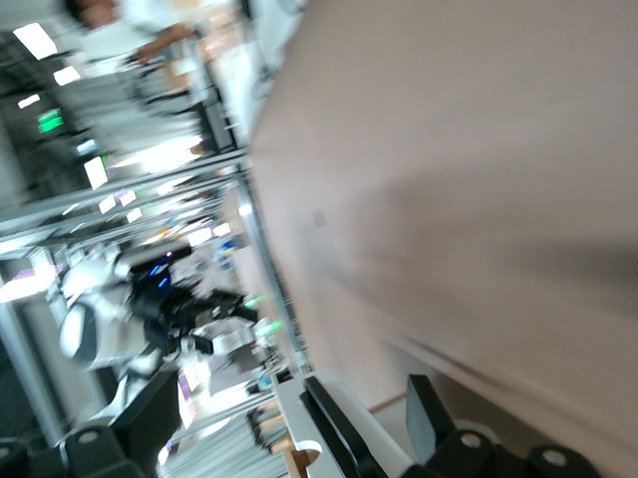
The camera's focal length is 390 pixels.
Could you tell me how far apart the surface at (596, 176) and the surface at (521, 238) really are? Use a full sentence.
The segment joining the surface at (596, 176) and the surface at (521, 238) has a length of 7.4 cm.

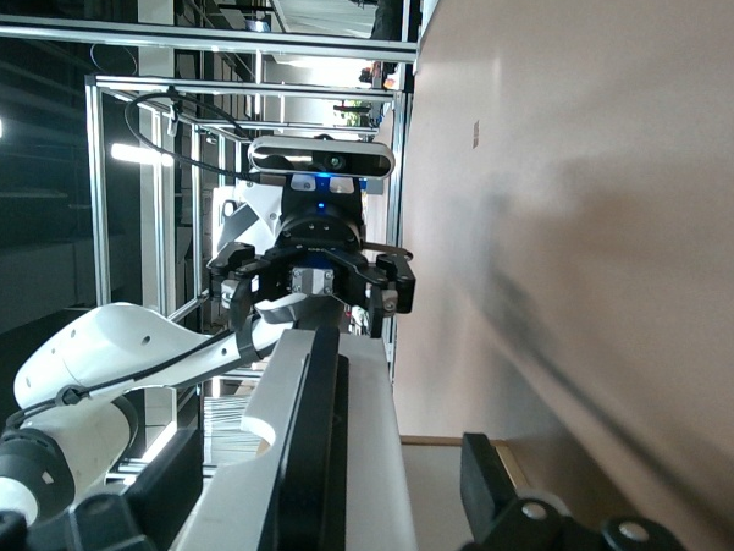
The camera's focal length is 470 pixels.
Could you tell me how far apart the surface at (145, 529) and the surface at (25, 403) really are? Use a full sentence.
The segment joining the surface at (145, 529) and the surface at (25, 403) has a length of 52.8 cm.

